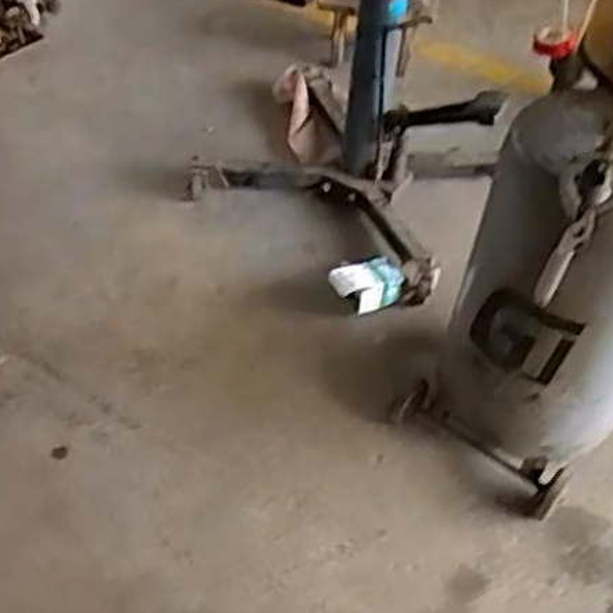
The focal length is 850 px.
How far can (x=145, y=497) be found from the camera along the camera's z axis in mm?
1644

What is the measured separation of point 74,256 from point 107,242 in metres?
0.09

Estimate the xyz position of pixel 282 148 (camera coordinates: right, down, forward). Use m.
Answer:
(-0.071, -0.457, 2.572)

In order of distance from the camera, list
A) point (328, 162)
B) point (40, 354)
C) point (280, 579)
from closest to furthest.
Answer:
point (280, 579) → point (40, 354) → point (328, 162)

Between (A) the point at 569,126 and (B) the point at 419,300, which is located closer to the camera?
(A) the point at 569,126

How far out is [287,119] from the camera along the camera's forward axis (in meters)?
2.57

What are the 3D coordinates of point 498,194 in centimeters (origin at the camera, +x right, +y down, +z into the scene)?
(33.2, -19.0, 152.0)

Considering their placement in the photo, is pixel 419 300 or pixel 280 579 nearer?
pixel 280 579

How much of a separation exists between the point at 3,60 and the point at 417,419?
1.79 metres

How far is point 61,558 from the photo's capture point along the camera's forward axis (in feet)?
5.07

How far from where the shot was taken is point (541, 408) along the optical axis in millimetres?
1528

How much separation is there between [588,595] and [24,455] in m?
1.13

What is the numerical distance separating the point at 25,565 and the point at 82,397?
0.40 m

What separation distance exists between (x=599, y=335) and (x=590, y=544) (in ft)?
1.56

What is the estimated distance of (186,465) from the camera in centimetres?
170.5

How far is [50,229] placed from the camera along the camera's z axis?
87.28 inches

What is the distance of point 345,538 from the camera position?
1.61 m

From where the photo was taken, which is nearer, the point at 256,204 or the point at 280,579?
the point at 280,579

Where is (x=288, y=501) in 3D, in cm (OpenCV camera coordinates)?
(-3.6, 38.4, 165.4)

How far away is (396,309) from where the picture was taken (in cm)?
203.5

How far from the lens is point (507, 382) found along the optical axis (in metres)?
1.54

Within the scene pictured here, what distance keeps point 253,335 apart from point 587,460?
2.524ft

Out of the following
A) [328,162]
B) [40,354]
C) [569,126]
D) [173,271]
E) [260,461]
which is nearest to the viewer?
[569,126]
